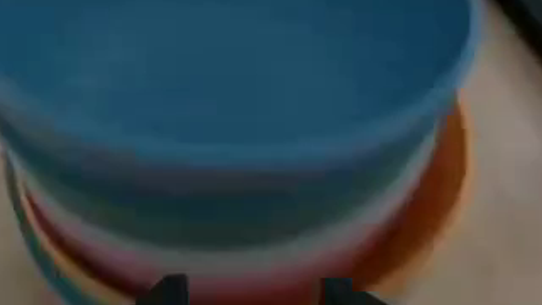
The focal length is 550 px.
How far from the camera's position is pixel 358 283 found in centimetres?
17.3

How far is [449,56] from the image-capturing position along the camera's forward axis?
0.165m

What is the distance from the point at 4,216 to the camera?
26.6 centimetres

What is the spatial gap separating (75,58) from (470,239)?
0.231 meters

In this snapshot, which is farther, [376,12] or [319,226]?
[376,12]

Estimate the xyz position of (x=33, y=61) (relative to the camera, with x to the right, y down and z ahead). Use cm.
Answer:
(-7.7, -2.9, 17.2)

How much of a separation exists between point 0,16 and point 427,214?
148 millimetres

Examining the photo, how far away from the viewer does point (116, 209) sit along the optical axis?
0.465ft

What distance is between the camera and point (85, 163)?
5.20 inches

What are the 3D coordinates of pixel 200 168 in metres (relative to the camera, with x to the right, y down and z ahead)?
(-0.016, 0.004, 0.127)

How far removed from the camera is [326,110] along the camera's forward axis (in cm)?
19.1

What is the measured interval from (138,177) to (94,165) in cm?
1.2

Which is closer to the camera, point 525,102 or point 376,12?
point 376,12

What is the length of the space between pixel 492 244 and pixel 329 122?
0.173 m

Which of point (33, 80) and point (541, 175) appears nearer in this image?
point (33, 80)

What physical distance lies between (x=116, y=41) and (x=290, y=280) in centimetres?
10.3

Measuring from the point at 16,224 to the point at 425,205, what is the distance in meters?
0.196

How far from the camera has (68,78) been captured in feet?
0.595

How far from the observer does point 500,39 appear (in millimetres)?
435

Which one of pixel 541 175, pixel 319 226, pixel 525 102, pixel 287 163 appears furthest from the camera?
pixel 525 102

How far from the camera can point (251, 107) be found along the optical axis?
0.193m

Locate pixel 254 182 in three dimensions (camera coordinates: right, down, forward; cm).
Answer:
(-0.4, 0.7, 13.2)

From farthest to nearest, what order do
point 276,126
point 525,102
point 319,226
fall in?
point 525,102 > point 276,126 > point 319,226
